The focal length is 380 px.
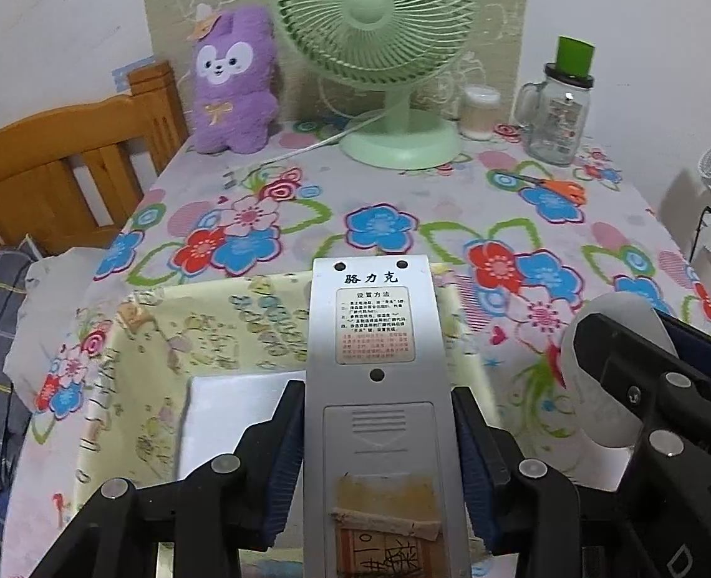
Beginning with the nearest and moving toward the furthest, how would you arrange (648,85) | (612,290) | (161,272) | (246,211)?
(612,290) < (161,272) < (246,211) < (648,85)

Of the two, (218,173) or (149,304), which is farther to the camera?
(218,173)

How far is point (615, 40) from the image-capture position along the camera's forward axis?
435mm

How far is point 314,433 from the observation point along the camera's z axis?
102 mm

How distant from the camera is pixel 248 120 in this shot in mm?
486

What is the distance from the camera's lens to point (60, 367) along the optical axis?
28.1 centimetres

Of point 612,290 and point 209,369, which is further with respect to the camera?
point 612,290

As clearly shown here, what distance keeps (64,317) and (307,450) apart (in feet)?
1.581

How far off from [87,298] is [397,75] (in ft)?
1.342

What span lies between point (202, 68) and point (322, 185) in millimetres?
262

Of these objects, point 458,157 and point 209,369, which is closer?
point 209,369

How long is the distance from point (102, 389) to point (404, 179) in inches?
15.46

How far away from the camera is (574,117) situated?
0.426m

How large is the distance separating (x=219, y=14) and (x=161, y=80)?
137mm

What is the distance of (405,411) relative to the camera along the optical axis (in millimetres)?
105

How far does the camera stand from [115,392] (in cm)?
17.4

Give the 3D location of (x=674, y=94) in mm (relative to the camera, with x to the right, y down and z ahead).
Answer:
(608, -382, 475)

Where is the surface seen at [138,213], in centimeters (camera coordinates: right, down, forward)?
(-28.1, -9.7, 43.4)

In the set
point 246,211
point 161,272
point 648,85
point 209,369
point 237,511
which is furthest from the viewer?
point 648,85

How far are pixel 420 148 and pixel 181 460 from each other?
1.421ft

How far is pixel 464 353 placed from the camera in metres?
0.174

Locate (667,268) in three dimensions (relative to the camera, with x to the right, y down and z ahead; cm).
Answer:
(36.2, -2.6, 34.0)

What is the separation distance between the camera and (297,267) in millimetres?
356
